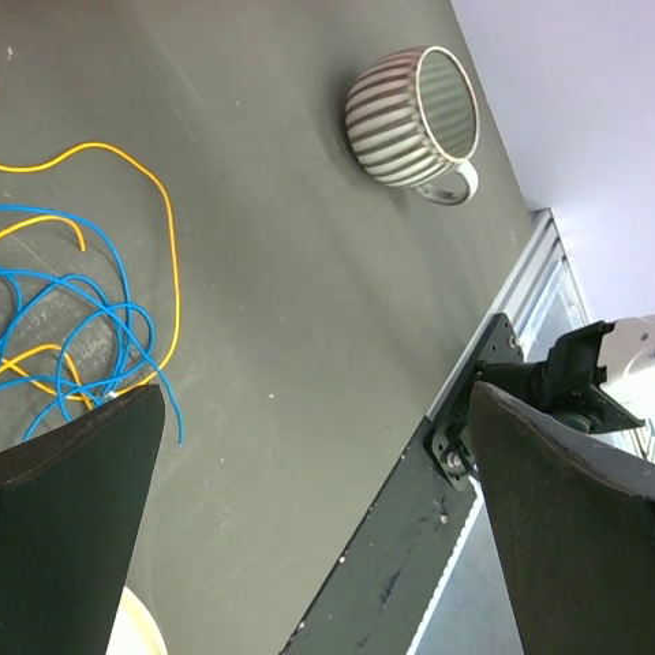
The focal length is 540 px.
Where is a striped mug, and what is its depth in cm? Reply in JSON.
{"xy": [412, 119], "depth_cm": 37.5}
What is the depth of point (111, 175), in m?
0.29
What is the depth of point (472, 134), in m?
0.43
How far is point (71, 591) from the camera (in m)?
0.10
